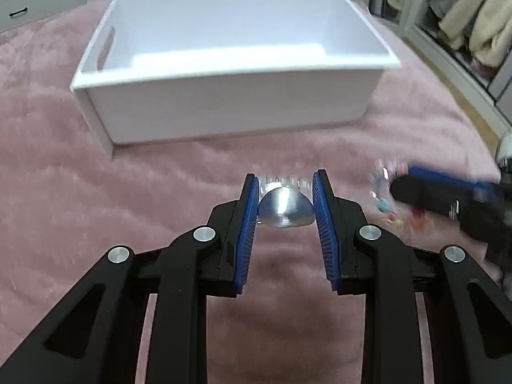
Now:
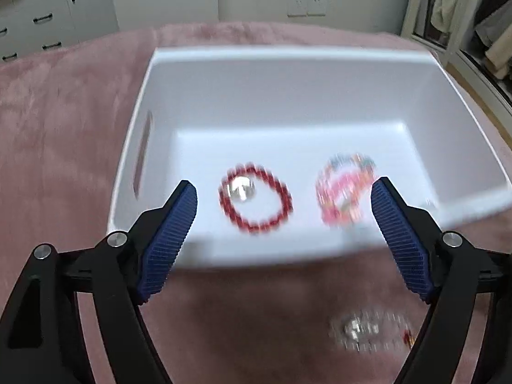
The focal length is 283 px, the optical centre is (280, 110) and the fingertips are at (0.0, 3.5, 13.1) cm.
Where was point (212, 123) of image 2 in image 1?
[162, 45]
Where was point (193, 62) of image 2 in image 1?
out of view
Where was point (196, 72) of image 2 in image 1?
[148, 2]
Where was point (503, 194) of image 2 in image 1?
[383, 58]
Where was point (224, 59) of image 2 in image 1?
out of view
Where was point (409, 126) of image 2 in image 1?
[323, 45]
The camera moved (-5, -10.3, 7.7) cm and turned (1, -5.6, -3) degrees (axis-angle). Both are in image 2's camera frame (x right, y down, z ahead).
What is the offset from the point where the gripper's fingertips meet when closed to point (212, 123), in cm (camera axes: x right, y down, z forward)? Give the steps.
In image 1: (162, 45)
Lens distortion: too large to triangulate
Estimated depth ≈ 29.4 cm
Right of the camera ≈ -7.3 cm
Down from the camera ≈ 1.3 cm
From the fingertips = (right, down, depth) - fingertips = (-7.3, 1.3, 29.4) - (0.0, 3.5, 13.1) = (-7.3, -2.2, 16.3) cm
Would closing now pinch that exact spot? no
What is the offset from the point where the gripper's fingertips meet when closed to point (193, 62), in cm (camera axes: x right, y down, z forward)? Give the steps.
In image 1: out of view, so can't triangulate
Estimated depth ≈ 23.9 cm
Right of the camera ≈ -7.7 cm
Down from the camera ≈ -4.2 cm
From the fingertips = (right, down, depth) - fingertips = (-7.7, -4.2, 23.9) - (0.0, 3.5, 13.1) = (-7.7, -7.7, 10.8) cm
Would closing now pinch that exact spot? no
